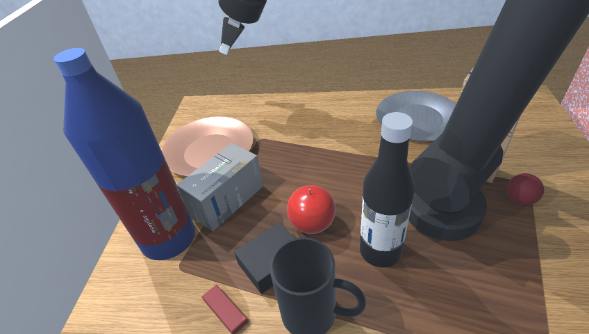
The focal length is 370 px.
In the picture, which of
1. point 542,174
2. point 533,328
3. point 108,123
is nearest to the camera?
point 108,123

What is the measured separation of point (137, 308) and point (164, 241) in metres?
0.095

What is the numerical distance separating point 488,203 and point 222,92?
2.330m

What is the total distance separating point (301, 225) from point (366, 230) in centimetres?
9.8

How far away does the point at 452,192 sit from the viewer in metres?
0.476

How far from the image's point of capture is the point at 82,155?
1.375 feet

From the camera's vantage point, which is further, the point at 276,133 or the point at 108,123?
the point at 276,133

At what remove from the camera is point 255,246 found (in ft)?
1.712

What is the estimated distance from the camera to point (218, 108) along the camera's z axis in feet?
2.761

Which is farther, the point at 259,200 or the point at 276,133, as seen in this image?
the point at 276,133

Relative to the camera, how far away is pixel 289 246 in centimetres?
43.2

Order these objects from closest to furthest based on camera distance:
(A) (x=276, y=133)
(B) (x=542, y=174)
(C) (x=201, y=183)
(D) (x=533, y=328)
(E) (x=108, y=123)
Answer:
(E) (x=108, y=123), (D) (x=533, y=328), (C) (x=201, y=183), (B) (x=542, y=174), (A) (x=276, y=133)

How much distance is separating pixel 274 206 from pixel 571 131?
1.856 ft

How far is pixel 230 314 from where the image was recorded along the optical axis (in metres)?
0.475

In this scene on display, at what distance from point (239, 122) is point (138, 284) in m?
0.362

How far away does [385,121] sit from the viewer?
1.249 ft

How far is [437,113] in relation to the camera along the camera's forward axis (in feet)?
2.470

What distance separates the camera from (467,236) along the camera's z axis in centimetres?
53.3

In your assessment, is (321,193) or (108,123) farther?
(321,193)

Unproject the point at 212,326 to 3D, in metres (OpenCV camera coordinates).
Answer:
(-0.105, 0.206, 0.479)

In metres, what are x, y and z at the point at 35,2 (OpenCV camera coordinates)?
(-0.455, -0.289, 0.652)

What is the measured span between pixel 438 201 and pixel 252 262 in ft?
0.871

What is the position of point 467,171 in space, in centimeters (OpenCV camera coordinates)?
(21.3, 0.6, 45.5)
